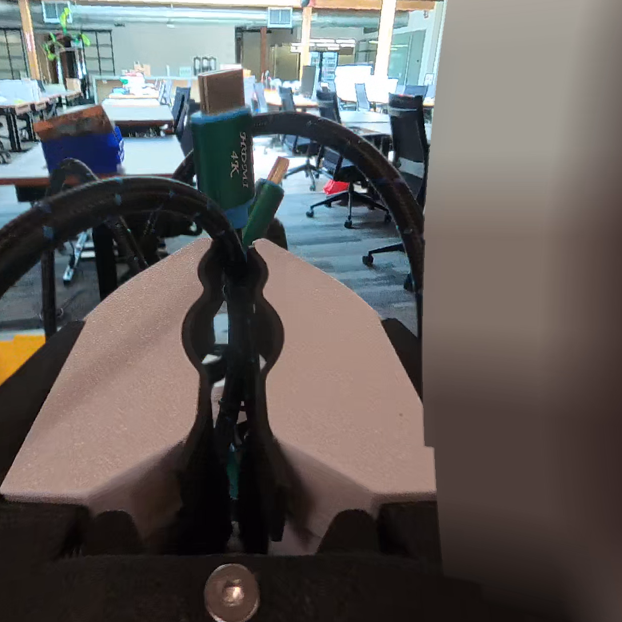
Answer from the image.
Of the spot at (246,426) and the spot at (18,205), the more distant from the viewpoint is the spot at (18,205).
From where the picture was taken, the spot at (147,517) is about 6.8 cm away.
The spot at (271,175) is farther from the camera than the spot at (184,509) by 6.6 cm.
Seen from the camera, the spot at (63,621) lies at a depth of 4.6 cm.
